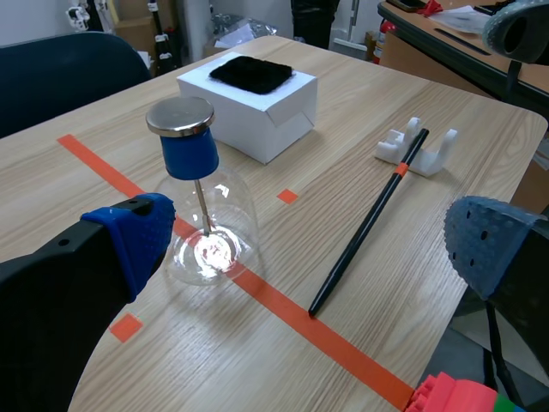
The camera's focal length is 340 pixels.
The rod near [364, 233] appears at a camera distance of 0.337 metres.
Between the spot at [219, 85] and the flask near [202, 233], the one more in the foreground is the flask near [202, 233].
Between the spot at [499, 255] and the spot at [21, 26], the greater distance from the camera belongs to the spot at [21, 26].
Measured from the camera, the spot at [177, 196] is 0.257 metres away.
